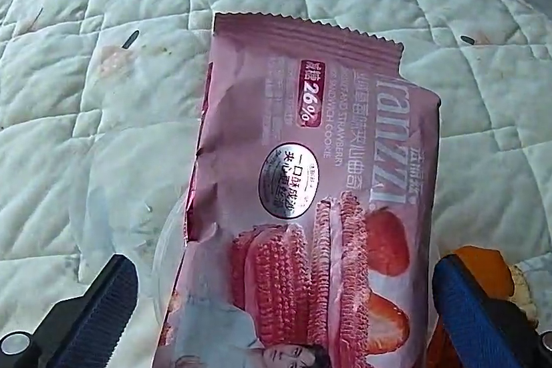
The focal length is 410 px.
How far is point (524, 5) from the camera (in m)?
0.266
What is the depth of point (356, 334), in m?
0.096
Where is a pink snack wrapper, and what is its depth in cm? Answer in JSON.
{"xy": [287, 365], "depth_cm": 9.4}
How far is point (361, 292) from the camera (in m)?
0.098
